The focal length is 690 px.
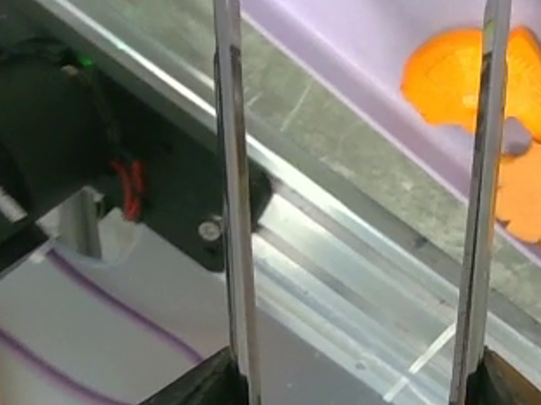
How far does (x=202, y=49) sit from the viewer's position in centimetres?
30.0

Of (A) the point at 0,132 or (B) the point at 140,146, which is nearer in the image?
(A) the point at 0,132

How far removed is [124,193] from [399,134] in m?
0.149

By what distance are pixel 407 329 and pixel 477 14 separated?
15.5 centimetres

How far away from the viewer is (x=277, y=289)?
34.9 cm

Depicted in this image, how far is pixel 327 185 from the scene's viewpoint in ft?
0.995

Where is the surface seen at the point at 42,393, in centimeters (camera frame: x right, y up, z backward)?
(-16.8, -14.3, -52.8)

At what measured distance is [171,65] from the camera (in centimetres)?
31.2

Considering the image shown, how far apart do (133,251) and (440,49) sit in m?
0.221

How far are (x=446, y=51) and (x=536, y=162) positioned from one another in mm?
50

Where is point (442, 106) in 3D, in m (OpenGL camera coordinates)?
(0.060, 0.033, -0.236)

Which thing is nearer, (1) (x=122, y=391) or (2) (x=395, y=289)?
(2) (x=395, y=289)

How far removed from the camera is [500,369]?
12.0cm

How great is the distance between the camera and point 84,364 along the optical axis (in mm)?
477

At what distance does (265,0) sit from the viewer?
0.877ft

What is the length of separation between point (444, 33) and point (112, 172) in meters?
0.176

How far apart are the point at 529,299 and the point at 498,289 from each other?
0.014m

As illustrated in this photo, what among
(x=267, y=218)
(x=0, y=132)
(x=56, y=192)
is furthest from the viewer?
(x=267, y=218)

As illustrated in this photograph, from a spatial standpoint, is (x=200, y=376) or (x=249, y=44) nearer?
(x=200, y=376)

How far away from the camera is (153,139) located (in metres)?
0.324

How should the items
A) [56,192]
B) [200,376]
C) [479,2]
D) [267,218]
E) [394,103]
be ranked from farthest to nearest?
[267,218], [56,192], [394,103], [479,2], [200,376]

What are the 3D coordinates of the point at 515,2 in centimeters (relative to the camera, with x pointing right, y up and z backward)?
(8.0, 6.5, -22.0)

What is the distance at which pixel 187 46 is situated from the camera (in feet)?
0.996
